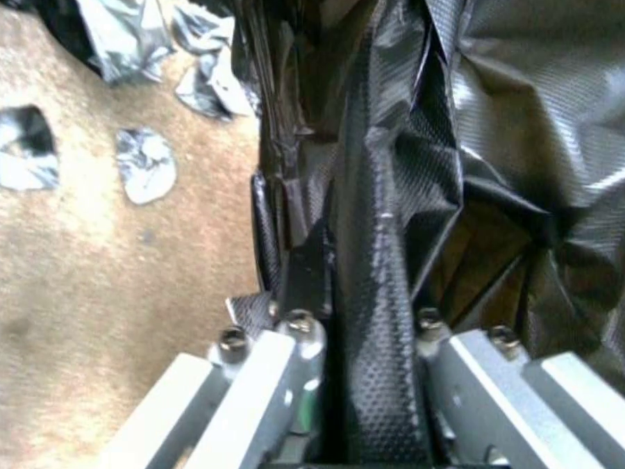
Question: What is the depth value of the spot at (83, 215)? Answer in a sentence.
Answer: From where the picture was taken, the spot at (83, 215) is about 0.281 m away.

Question: Is the spot at (83, 114) more than 0.74 m from where the picture was taken?
Answer: no

Question: Tell me the distance from the camera to the spot at (114, 139). Answer in a sentence.
Answer: From where the picture was taken, the spot at (114, 139) is about 0.310 m away.

Question: How far do you reckon the spot at (146, 169) is from the spot at (83, 114)? Answer in a sentence.
Answer: Going straight from the spot at (146, 169) to the spot at (83, 114) covers 0.061 m.

Question: What's the distance to the spot at (20, 69) from the camera position? Answer in a sentence.
Answer: The camera is separated from the spot at (20, 69) by 0.287 m.

Question: What's the depth to the spot at (69, 282)? Answer in a sentence.
Answer: The distance from the camera to the spot at (69, 282) is 0.264 m.

